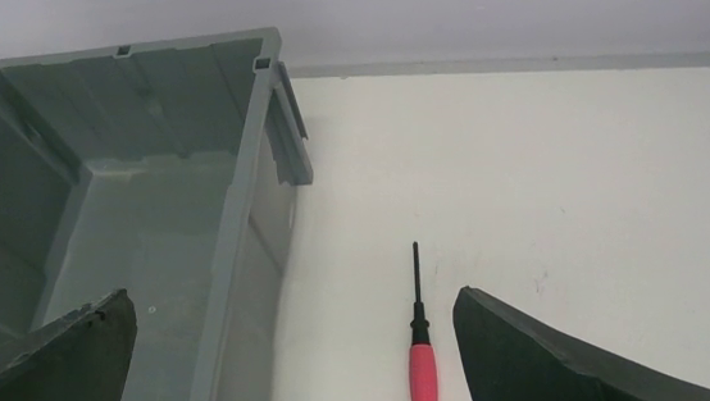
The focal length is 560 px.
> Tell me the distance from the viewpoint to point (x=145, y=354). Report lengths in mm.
500 mm
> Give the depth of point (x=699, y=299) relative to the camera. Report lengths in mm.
472 mm
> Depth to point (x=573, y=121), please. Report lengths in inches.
23.0 in
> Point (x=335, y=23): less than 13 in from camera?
No
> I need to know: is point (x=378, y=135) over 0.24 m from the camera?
Yes
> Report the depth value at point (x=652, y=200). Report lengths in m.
0.526 m
